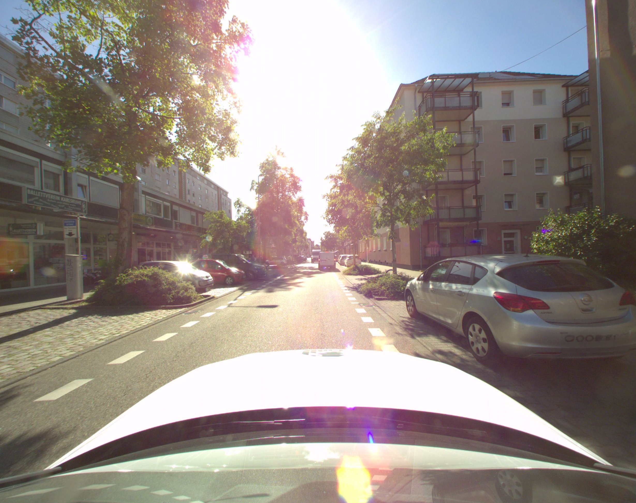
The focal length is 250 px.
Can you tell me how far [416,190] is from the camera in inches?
336

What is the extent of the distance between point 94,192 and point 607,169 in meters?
25.4

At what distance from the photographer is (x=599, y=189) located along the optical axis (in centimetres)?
972

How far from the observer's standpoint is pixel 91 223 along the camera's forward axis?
13.7 metres

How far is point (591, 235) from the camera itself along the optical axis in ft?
27.0

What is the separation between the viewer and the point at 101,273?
15.6m

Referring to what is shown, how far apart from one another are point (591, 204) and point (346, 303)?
9109 mm

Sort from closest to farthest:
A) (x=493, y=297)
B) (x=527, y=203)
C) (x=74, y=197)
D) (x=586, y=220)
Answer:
(x=493, y=297)
(x=586, y=220)
(x=74, y=197)
(x=527, y=203)

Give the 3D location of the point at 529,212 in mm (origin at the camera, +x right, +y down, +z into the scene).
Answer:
(17410, -3160, 20575)

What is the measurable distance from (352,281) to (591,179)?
36.6 ft

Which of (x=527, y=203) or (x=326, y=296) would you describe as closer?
(x=326, y=296)

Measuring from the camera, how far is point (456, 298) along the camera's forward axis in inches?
159

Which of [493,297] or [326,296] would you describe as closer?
[493,297]

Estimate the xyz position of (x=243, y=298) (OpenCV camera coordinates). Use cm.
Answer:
(-290, 181, 973)

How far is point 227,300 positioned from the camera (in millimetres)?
9455

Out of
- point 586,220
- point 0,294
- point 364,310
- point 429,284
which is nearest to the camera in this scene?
point 429,284

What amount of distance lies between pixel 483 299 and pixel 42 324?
381 inches

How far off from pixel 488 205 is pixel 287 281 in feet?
57.7

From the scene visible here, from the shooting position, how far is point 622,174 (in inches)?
352

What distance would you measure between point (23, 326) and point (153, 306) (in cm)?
277

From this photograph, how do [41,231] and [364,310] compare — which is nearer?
[364,310]

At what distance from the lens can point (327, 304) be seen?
25.2ft

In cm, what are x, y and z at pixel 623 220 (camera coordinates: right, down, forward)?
(953, -93, 779)
